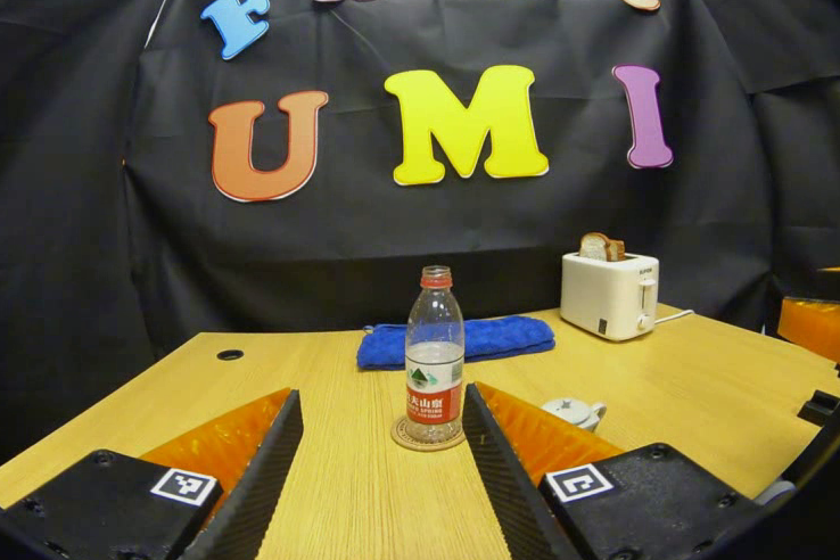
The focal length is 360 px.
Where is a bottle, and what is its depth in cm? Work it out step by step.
Location: (433, 328)
Edges: (405, 353), (463, 353)
Span in the image = 463 - 405 = 58 px
Physical span ≈ 5.4 cm
Distance from the camera = focal length × physical span / span in the image = 360 × 5.4 / 58 = 33.5 cm
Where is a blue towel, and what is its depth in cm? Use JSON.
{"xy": [509, 336], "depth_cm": 55.7}
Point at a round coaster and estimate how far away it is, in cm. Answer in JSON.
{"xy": [408, 442], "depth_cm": 32.3}
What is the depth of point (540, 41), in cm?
71.2
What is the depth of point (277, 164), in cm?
74.3
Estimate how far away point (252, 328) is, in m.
0.769
